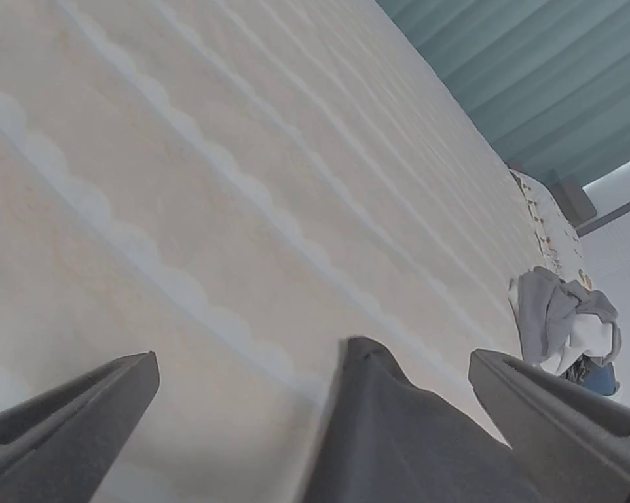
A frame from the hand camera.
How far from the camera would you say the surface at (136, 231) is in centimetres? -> roughly 14.0 cm
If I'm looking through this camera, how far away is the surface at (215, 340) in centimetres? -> roughly 15.0 cm
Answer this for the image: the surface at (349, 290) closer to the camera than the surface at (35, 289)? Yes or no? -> no
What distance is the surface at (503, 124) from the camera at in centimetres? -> roughly 143.5 cm
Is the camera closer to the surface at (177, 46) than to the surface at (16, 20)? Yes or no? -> no
